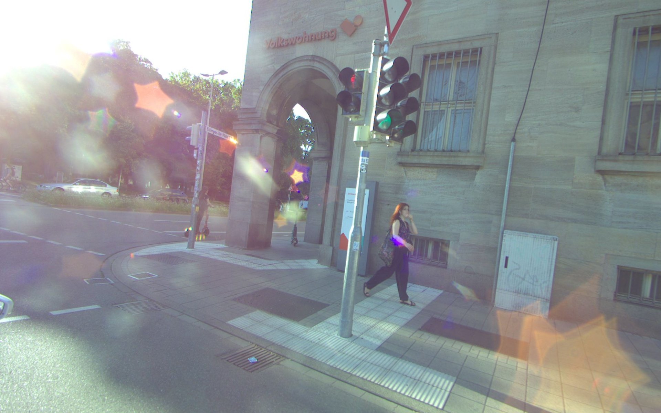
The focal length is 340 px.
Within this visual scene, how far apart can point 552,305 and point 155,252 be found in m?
8.25

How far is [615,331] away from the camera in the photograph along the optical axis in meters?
5.19

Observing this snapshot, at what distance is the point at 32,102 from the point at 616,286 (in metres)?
36.5

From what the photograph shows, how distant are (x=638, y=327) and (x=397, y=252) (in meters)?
3.72

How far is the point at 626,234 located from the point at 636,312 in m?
1.14

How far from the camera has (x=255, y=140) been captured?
30.7ft

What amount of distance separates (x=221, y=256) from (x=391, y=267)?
4.48 meters

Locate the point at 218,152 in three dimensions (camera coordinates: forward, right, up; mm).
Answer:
(43360, -14547, 7710)

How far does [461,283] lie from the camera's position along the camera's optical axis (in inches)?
253

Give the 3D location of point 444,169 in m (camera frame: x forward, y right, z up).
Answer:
(6.70, 2.23, 0.87)

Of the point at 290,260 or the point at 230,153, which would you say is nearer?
the point at 290,260

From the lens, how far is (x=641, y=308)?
512cm

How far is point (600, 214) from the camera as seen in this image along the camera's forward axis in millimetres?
5446

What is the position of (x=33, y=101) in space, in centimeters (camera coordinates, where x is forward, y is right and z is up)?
(2671, -2349, 864)

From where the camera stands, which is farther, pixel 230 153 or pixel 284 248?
pixel 230 153

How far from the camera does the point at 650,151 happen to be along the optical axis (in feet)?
17.7

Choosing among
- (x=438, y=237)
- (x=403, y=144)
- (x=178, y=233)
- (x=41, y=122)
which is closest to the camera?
(x=403, y=144)

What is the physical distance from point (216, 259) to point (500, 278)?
5.84m

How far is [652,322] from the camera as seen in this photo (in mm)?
5044

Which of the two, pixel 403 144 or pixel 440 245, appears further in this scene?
pixel 440 245

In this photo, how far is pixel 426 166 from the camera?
682 centimetres

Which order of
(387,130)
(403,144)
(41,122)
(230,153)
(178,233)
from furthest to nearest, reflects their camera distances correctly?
(230,153)
(41,122)
(178,233)
(403,144)
(387,130)

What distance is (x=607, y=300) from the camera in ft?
17.5
